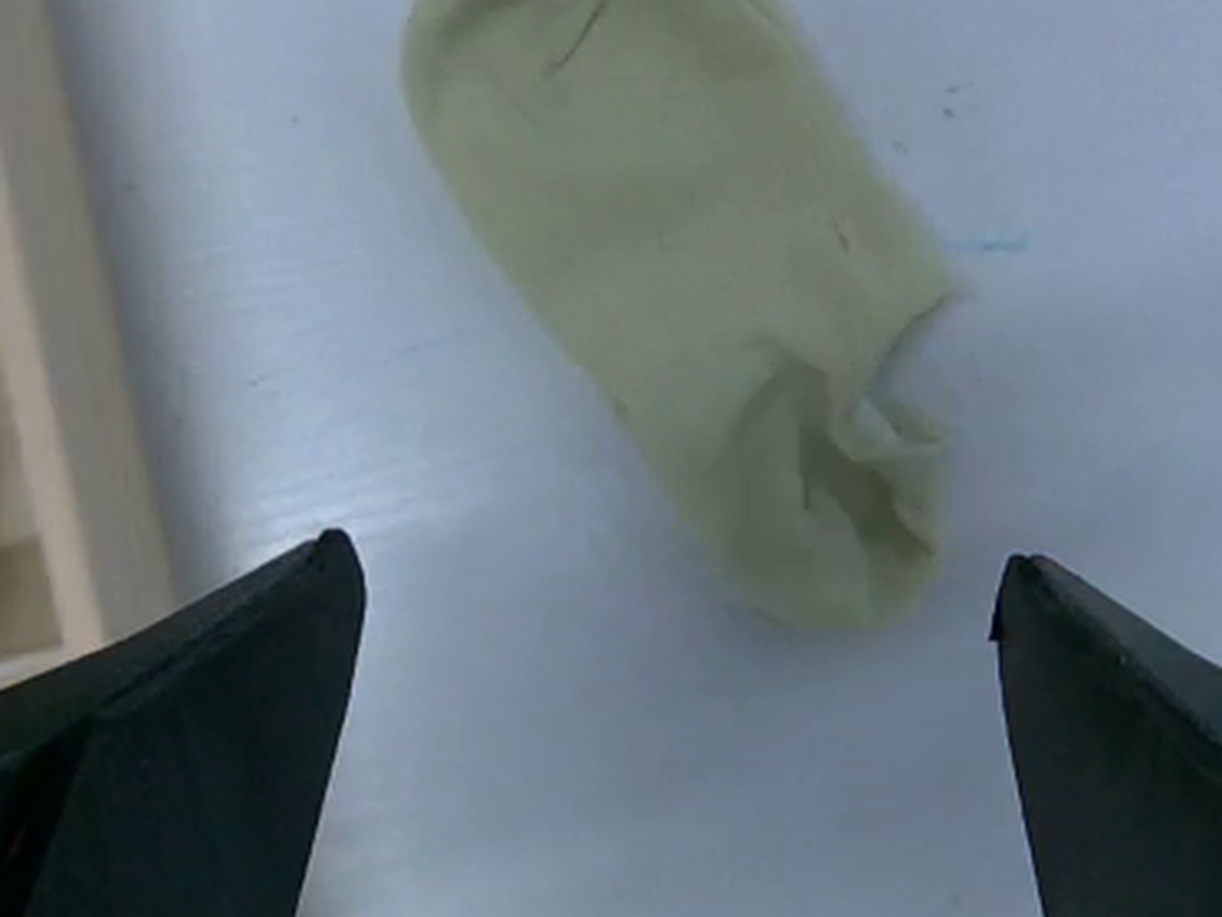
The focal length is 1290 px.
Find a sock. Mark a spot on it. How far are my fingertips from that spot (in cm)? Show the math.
Where the fingertips would meet: pixel (676, 579), depth ≈ 14.9 cm
Sock: pixel (635, 129), depth ≈ 26.4 cm
Forward = object depth - fingertip depth = 26.4 - 14.9 = 11.5 cm
Right of the fingertips ≈ -1.3 cm
Down from the fingertips ≈ -7.8 cm
Straight-line distance = √(forward² + right² + down²) = √(11.5² + (-1.3)² + (-7.8)²) = 14.0 cm
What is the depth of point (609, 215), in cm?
26.4
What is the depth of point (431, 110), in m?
0.26
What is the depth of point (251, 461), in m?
0.26
